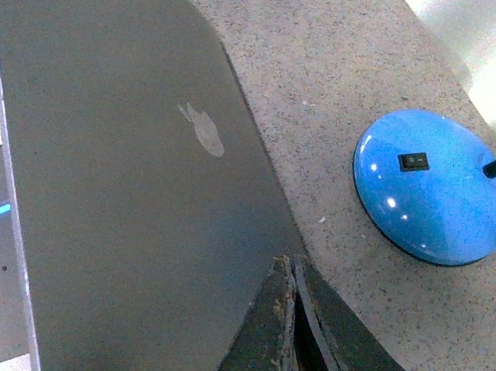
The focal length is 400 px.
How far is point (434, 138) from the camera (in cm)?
32.5
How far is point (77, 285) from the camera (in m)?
0.102
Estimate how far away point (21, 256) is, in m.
0.094
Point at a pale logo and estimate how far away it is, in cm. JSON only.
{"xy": [206, 130], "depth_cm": 22.4}
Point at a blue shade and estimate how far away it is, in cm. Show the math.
Position in the image: (444, 213)
Opposite edges: (371, 126), (494, 248)
Apparent size = √((494 - 371)² + (248 - 126)²) = 173 px
Physical size ≈ 13.7 cm
Distance from the camera = focal length × physical size / apparent size = 400 × 13.7 / 173 = 31.7 cm
